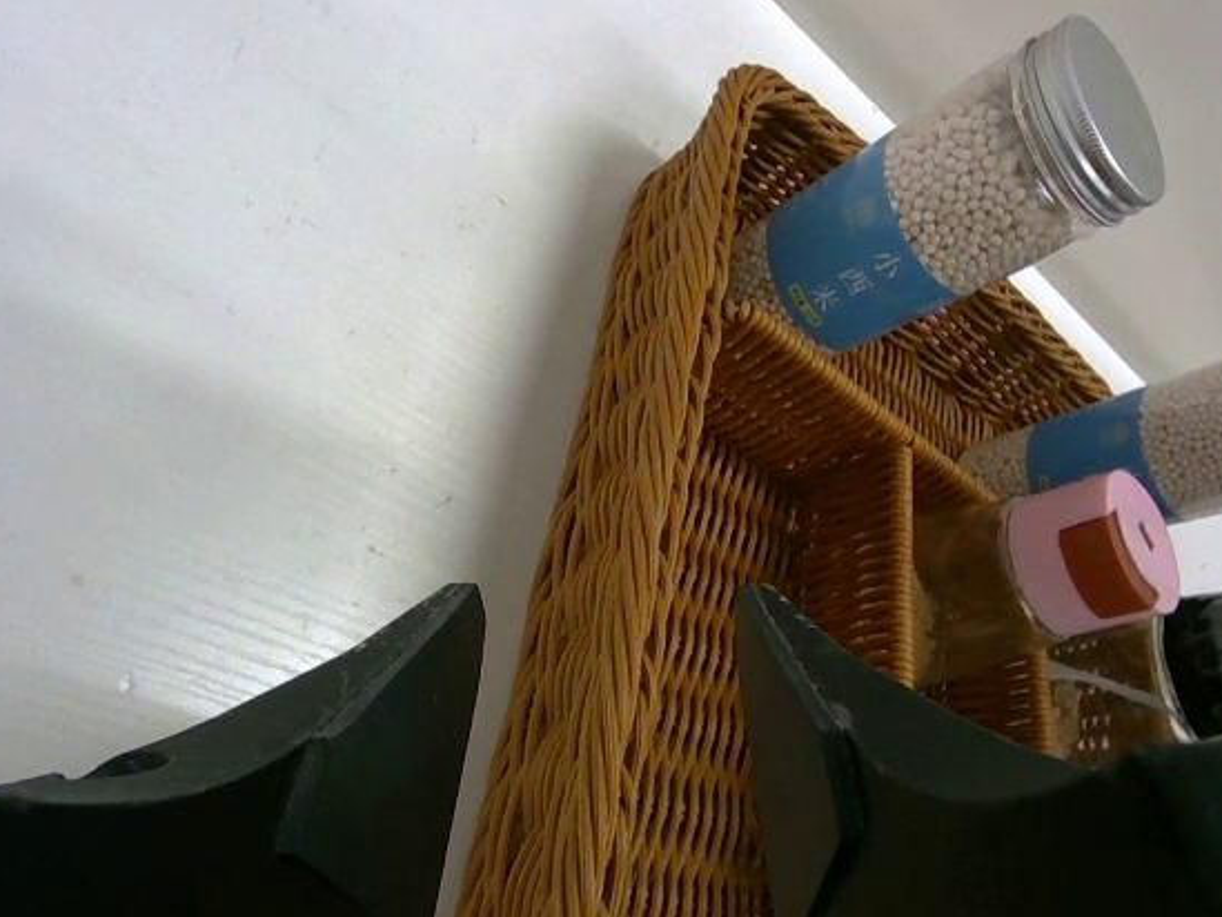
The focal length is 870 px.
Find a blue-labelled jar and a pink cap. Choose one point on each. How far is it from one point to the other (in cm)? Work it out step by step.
Blue-labelled jar: at (1038, 154), depth ≈ 23.5 cm
Pink cap: at (1087, 544), depth ≈ 25.9 cm
Difference across the image ≈ 11.0 cm
Depth difference = 25.9 - 23.5 = 2.4 cm
Straight-line distance = √(difference across the image² + depth difference²) = √(11.0² + 2.4²) = 11.3 cm
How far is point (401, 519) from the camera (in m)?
0.240
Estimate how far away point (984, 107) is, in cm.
24.4
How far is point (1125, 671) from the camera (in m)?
0.322
